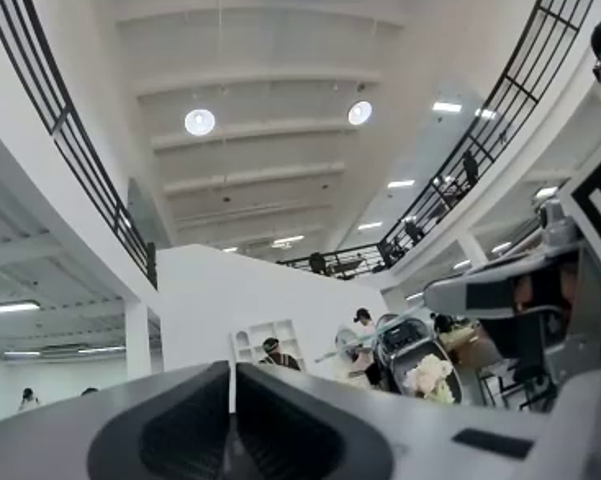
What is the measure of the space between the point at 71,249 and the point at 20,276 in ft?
4.93

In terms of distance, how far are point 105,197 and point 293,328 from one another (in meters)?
3.48

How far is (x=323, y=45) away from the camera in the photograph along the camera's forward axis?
4.73 meters

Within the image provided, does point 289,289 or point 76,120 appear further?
point 289,289

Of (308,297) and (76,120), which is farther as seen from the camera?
(308,297)

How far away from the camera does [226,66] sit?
4298 mm

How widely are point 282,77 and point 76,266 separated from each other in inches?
207.18

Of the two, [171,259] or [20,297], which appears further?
[171,259]

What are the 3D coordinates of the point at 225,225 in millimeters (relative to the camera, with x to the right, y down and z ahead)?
(-2683, -540, 8606)

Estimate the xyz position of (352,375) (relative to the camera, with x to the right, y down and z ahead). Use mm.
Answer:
(906, 2125, 3751)

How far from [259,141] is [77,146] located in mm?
4968

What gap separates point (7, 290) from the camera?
1825 millimetres

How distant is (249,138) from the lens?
6.11 metres

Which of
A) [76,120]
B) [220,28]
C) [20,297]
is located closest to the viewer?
[76,120]

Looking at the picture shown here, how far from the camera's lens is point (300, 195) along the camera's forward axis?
8.71m

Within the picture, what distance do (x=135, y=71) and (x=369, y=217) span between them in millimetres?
8967

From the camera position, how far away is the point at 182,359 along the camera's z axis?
131.25 inches

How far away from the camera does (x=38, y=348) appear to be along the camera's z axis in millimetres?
3617

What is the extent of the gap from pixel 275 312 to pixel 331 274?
10.272 ft

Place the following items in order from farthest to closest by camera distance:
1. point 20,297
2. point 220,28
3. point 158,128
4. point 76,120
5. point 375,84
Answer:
1. point 375,84
2. point 158,128
3. point 220,28
4. point 20,297
5. point 76,120

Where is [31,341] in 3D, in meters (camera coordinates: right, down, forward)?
(-6.102, 2.541, 3.377)

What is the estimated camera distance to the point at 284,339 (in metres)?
3.87

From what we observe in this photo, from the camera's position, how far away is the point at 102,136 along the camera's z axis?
8.900 ft
